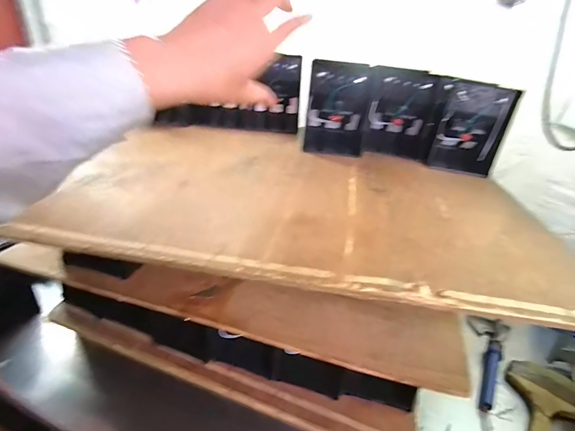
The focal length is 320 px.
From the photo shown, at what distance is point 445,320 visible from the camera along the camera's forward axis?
396 millimetres

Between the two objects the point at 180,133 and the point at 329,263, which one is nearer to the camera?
the point at 329,263

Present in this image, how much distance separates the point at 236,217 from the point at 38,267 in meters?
0.31

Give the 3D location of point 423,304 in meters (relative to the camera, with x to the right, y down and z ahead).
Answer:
(0.102, 0.066, 0.234)

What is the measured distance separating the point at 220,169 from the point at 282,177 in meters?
0.08

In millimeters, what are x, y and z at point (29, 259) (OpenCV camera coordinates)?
(-341, 58, 449)

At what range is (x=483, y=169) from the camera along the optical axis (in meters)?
0.49

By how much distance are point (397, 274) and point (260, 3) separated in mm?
259

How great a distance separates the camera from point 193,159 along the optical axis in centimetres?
45.3

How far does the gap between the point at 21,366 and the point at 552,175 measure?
1080 millimetres

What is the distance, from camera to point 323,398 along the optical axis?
1.487 feet

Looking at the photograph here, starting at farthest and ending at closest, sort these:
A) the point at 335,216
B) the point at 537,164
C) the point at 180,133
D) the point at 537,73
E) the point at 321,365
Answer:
1. the point at 537,164
2. the point at 537,73
3. the point at 180,133
4. the point at 321,365
5. the point at 335,216

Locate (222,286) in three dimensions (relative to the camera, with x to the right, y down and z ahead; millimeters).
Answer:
(-86, 96, 439)

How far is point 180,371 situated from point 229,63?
1.410ft

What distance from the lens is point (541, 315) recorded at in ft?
0.75

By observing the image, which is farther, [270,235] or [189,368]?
[189,368]

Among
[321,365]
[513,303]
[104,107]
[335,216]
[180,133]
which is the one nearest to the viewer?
[104,107]

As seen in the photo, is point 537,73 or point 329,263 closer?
point 329,263

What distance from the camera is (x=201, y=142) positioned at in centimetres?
52.5

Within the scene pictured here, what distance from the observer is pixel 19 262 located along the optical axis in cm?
44.6

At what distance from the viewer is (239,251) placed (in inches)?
10.80

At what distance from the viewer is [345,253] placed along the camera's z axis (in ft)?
0.92

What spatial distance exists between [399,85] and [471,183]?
19.0cm
